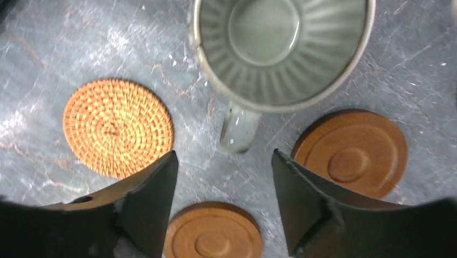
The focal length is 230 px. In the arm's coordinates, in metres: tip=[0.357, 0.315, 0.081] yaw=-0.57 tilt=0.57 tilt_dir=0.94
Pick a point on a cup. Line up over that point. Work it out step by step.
Cup: pixel (278, 48)
Spot straight below the gripper: (222, 124)
Offset right in the image: about 0.043 m
Offset up in the image: about 0.066 m
Image right, in the arm's axes = (cos(yaw), sin(yaw)) = (cos(-0.57), sin(-0.57)) = (0.842, -0.540)
Image up, in the arm's axes = (-sin(yaw), cos(yaw)) = (0.540, 0.842)
Move = offset right * image right + offset up * image up = 0.043 * (0.842, -0.540) + 0.066 * (0.540, 0.842) = (0.072, 0.032) m
New position = tip + move = (0.357, 0.315) + (0.072, 0.032) = (0.429, 0.347) m
Distance to move = sqrt(0.072^2 + 0.032^2) = 0.079 m
Lined up to begin with (within 0.02 m)? 0.079 >= 0.02, so no
